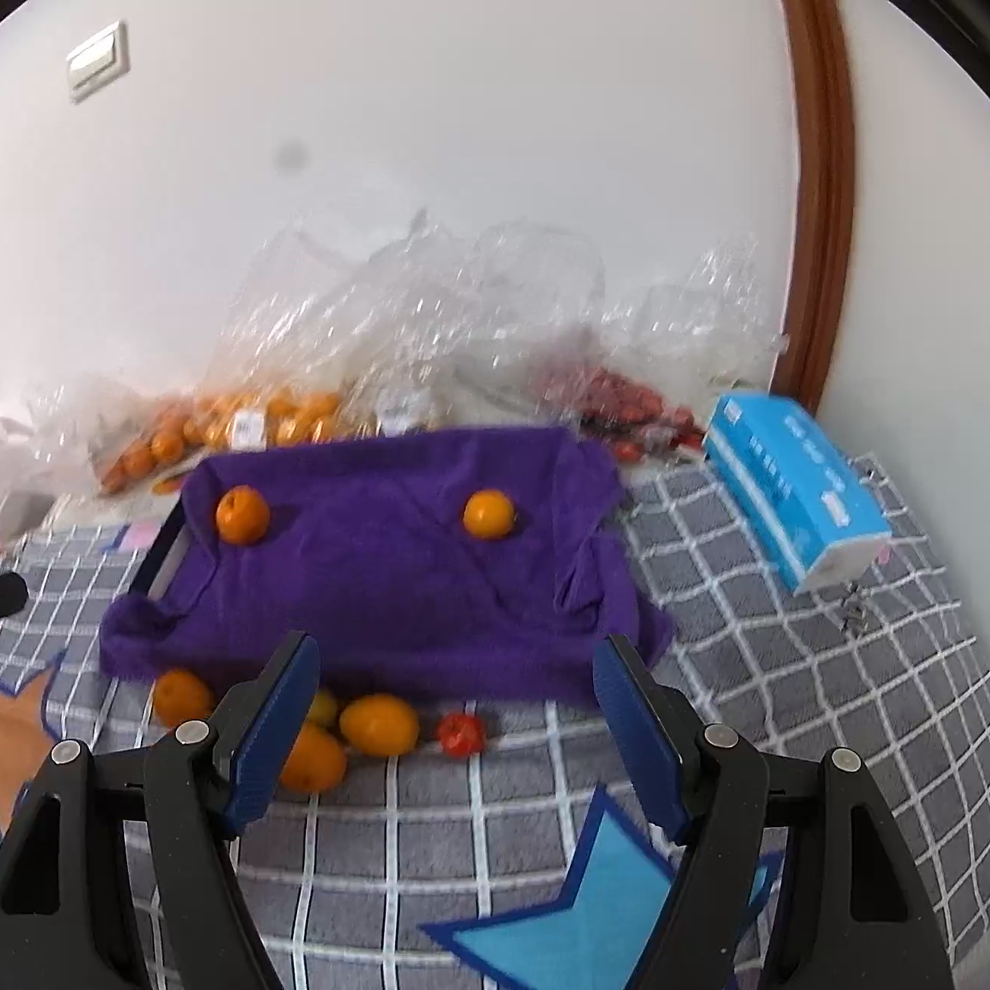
The arm must reach the blue tissue pack, starting from the glossy yellow-orange fruit @ (487, 517); which direction across the image is that, right or left?
(1) right (2) left
Answer: (1) right
If the lens is focused on the glossy yellow-orange fruit @ (487, 517), should I tell the photographer to turn the focus nearer or farther to sharpen the orange @ (378, 723)?
(1) farther (2) nearer
Answer: (2) nearer
Which vertical line of a 3x3 composition grid lies closer to the blue tissue pack: left or right?
(1) right (2) left
Answer: (1) right
